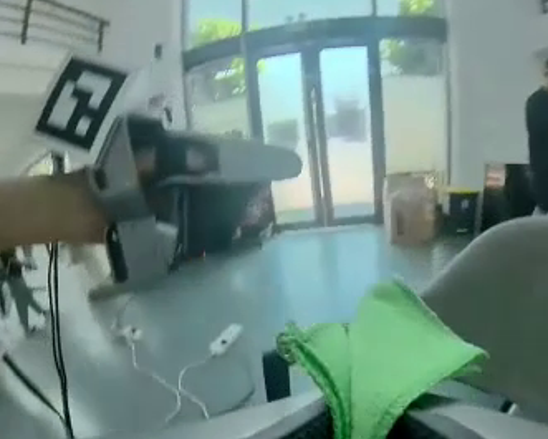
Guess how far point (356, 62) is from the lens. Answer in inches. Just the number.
111.7
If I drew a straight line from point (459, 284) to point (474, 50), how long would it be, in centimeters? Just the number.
349.2
